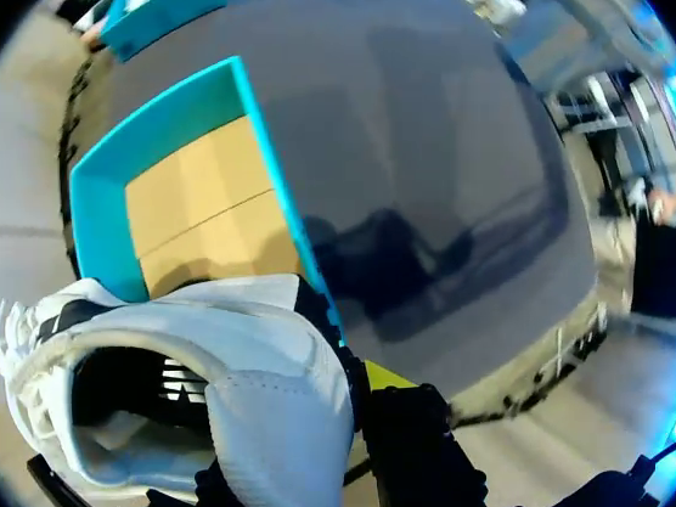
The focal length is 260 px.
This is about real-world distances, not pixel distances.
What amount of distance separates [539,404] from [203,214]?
2.061m

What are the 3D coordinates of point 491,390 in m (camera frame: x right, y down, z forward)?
(0.942, 0.832, 1.202)

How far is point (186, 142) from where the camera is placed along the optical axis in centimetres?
34.7

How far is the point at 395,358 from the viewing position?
0.380m

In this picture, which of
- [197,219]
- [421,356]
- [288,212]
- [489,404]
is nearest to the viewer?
[288,212]

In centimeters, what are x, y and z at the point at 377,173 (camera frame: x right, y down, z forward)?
(6.0, -12.3, 37.8)

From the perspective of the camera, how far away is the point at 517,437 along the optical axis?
0.891m

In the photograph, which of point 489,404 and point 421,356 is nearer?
point 421,356

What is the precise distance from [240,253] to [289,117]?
0.230 m

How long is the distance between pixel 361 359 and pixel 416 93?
46.7 cm

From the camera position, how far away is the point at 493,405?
47.40 inches

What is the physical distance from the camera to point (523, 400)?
1.224m

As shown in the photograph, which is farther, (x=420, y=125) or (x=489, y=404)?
(x=489, y=404)

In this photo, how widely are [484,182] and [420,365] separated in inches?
13.19

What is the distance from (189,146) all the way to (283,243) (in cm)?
24.1

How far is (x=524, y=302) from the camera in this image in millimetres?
397

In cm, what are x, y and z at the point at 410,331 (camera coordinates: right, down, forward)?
(11.4, 12.2, 38.2)

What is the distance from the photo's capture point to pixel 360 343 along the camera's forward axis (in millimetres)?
376

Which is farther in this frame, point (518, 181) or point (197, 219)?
point (518, 181)

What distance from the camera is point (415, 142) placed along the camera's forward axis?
0.382 meters

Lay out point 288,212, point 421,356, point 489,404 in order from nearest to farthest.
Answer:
point 288,212 → point 421,356 → point 489,404

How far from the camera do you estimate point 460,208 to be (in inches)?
15.23

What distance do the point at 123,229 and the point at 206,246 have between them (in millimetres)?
170
